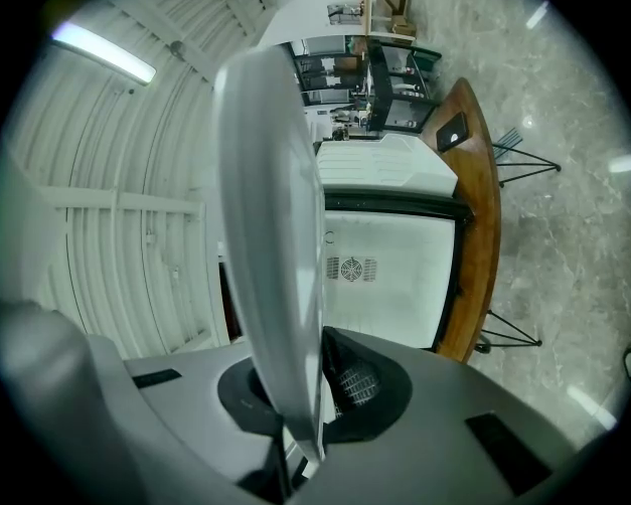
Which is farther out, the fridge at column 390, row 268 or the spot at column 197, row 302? That's the spot at column 197, row 302.
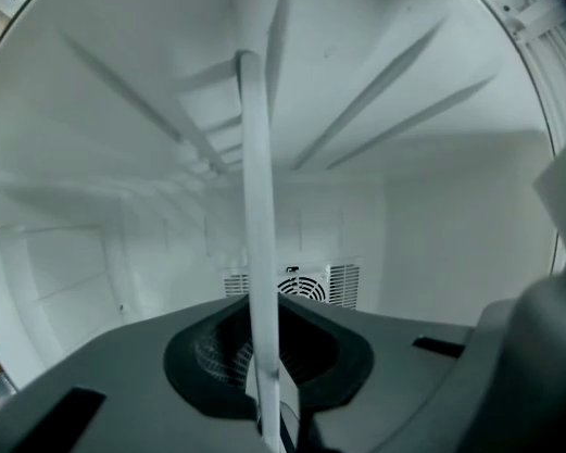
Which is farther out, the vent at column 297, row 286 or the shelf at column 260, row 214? That's the vent.
